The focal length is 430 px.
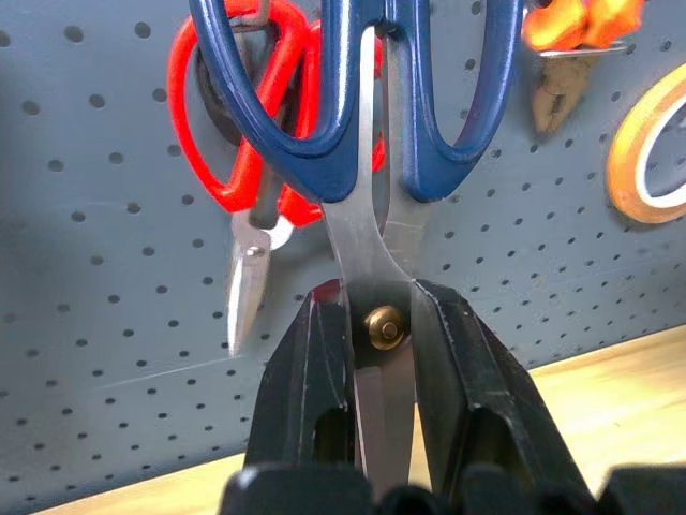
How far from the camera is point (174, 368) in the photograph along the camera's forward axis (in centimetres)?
26.4

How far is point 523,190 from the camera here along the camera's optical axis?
0.26m

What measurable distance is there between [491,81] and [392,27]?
30 millimetres

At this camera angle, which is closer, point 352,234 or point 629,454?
point 352,234

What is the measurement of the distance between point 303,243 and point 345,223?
0.479 feet

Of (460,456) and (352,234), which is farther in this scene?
(352,234)

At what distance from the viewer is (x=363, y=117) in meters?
0.09

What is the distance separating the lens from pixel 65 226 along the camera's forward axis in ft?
0.66

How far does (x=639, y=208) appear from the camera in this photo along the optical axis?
27.8 cm

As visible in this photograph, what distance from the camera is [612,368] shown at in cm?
36.1

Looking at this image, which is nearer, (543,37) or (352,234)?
(352,234)

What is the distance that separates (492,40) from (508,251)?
199 millimetres

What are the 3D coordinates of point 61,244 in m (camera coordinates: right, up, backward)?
(-0.137, 0.008, -0.204)

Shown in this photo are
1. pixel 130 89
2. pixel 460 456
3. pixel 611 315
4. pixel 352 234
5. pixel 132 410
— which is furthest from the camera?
pixel 611 315

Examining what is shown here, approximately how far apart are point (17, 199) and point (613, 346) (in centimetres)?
45.0

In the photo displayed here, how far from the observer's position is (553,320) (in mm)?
337

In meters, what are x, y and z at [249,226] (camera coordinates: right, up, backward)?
(-0.041, 0.015, -0.187)

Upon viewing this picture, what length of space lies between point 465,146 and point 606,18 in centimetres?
12.2

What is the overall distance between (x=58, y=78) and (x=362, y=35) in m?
0.14

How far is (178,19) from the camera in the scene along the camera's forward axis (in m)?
0.17

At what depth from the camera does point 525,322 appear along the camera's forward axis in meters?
0.33

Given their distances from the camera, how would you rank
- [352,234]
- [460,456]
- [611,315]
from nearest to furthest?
[460,456]
[352,234]
[611,315]

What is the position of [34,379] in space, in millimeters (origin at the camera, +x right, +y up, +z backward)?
(-179, -69, -243)
